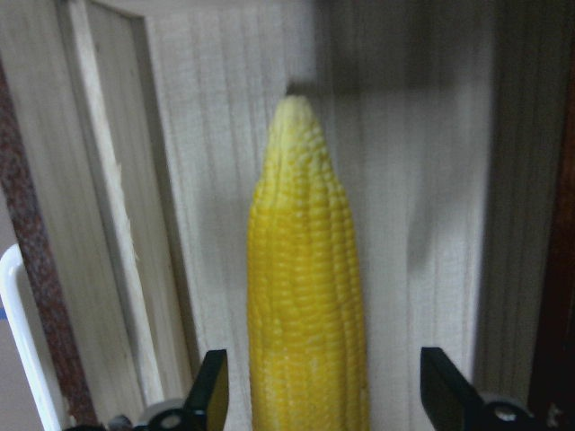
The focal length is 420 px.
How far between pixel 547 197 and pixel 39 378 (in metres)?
0.215

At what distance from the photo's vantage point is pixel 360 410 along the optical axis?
0.561 feet

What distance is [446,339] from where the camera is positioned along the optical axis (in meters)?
0.204

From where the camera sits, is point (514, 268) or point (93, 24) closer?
point (93, 24)

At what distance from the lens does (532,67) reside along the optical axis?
16.0 centimetres

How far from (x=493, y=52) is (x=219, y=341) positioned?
0.177m

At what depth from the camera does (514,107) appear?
0.547ft

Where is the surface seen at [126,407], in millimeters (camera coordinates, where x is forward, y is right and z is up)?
(149, -59, -68)

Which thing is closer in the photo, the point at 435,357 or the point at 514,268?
the point at 435,357

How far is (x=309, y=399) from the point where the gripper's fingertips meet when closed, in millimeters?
14

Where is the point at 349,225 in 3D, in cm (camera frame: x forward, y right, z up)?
(15.9, 2.3, -0.3)

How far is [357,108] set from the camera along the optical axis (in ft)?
0.572

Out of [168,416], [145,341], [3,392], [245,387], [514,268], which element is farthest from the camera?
[3,392]

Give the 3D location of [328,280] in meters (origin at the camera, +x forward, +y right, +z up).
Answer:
(0.153, 0.014, -0.023)

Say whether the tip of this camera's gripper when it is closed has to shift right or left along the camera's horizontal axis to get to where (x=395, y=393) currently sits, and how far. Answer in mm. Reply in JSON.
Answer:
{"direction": "right", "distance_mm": 42}

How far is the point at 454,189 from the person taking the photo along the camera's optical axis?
18.2cm

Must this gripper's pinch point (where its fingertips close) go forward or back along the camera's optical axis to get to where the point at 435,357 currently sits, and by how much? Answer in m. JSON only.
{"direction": "back", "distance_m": 0.020}

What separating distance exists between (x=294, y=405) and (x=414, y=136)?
120 mm

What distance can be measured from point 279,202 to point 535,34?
0.115 m

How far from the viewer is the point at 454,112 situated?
0.173 meters

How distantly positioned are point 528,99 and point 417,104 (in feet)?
0.138

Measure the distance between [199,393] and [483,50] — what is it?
0.163 m

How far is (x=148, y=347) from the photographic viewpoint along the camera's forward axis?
16.4cm

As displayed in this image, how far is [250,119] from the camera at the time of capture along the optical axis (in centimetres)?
17.6

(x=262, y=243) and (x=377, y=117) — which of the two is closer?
(x=262, y=243)

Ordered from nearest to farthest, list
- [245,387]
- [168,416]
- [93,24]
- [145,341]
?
1. [168,416]
2. [93,24]
3. [145,341]
4. [245,387]

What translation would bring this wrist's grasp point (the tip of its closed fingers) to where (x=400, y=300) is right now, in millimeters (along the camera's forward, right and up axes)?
(39, 40, 18)
